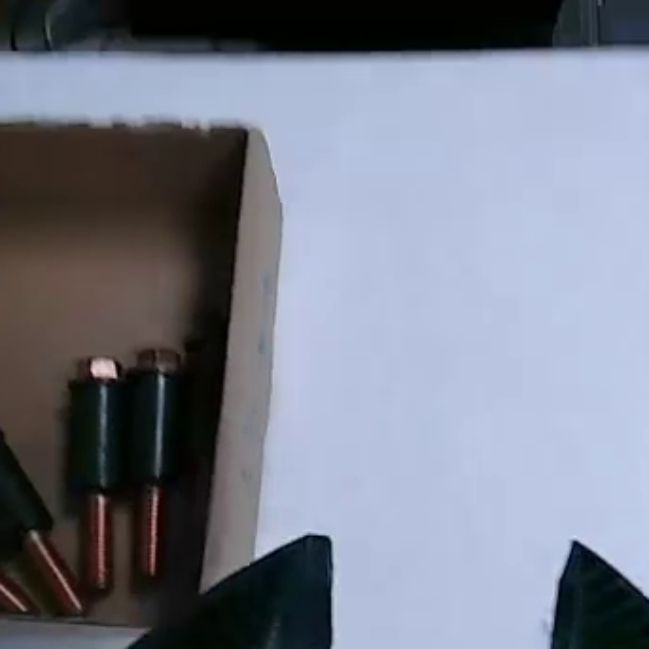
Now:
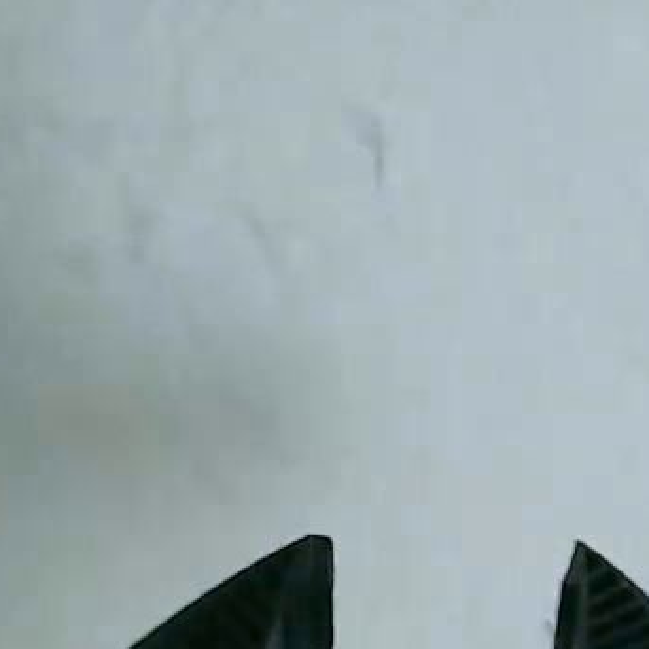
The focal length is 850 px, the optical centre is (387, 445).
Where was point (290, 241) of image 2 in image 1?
out of view
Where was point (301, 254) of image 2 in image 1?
out of view
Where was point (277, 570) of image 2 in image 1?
on the gripper
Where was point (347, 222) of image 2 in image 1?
out of view
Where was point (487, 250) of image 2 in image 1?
out of view
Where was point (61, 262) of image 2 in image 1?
out of view
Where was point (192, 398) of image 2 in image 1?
out of view
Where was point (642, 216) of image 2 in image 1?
out of view
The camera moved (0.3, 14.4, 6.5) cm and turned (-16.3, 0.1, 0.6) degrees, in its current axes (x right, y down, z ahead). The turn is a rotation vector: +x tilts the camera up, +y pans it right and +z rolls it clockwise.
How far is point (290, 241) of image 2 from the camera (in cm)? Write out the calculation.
Same point in image 1: out of view, so can't triangulate
Estimated depth ~ 22.1 cm
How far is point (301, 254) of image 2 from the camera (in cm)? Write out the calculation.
Same point in image 1: out of view, so can't triangulate
Estimated depth ~ 22.1 cm
